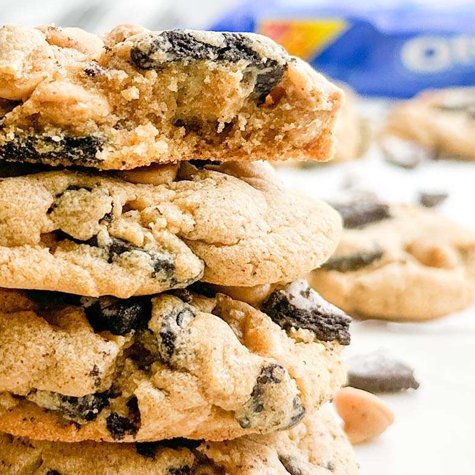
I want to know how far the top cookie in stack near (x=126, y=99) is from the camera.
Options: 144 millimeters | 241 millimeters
241 millimeters
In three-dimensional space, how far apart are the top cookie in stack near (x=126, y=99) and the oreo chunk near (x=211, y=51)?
15 millimeters
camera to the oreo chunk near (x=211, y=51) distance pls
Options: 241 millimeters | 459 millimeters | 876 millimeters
241 millimeters
